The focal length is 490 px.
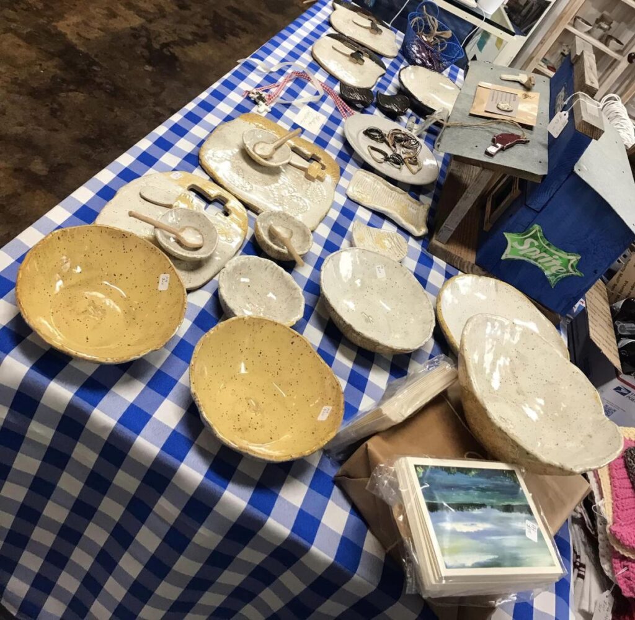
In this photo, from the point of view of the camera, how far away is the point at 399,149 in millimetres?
1643

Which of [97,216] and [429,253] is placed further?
[429,253]

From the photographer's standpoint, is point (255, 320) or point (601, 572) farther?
point (601, 572)

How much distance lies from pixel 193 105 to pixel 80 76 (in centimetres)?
154

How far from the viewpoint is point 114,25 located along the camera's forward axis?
294 cm

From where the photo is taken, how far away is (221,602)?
0.93 m

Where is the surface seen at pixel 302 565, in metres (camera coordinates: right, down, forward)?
(-0.02, 0.42, 0.81)

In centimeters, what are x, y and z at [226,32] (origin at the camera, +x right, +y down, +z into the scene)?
(-63, -191, 339)

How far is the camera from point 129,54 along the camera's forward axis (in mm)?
2812

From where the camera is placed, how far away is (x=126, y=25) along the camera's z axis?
2.98 metres

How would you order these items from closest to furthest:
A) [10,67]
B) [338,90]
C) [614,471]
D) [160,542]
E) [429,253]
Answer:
[160,542] < [614,471] < [429,253] < [338,90] < [10,67]

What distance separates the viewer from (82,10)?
2.90 meters

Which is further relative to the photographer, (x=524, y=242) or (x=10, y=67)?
(x=10, y=67)

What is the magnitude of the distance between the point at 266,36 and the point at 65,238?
3.23m

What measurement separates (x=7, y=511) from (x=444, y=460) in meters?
0.81

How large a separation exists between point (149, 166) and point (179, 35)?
247cm

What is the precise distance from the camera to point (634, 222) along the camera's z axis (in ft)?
3.81

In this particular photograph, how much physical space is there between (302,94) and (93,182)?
0.86m

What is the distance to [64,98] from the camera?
2.38m

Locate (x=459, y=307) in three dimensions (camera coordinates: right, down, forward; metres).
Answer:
(0.36, -0.01, 1.23)

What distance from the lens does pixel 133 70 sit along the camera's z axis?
8.98 ft

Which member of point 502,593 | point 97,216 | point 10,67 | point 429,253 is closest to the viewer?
point 502,593

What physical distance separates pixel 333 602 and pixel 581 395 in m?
0.59
